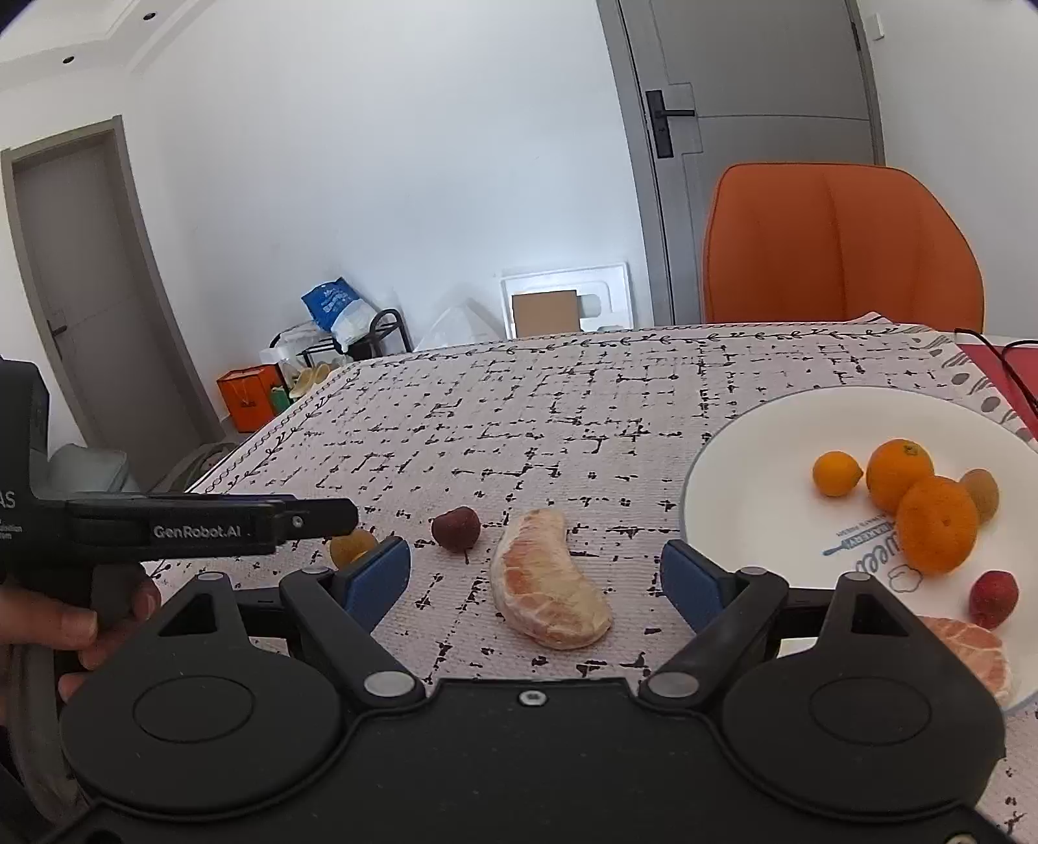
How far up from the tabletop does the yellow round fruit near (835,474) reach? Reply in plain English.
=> I'd say 2.3 centimeters.
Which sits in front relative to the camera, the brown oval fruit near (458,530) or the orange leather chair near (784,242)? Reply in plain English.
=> The brown oval fruit is nearer.
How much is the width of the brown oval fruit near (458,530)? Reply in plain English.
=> Probably around 2.6 centimeters.
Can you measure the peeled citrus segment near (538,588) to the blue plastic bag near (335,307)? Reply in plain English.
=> I get 187.3 centimeters.
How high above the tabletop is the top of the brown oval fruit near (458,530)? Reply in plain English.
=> It reaches 1.7 centimeters.
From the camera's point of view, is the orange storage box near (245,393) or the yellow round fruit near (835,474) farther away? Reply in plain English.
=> The orange storage box, it's more distant.
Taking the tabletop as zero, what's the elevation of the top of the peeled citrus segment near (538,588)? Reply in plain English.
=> Its top is 1.7 centimeters up.
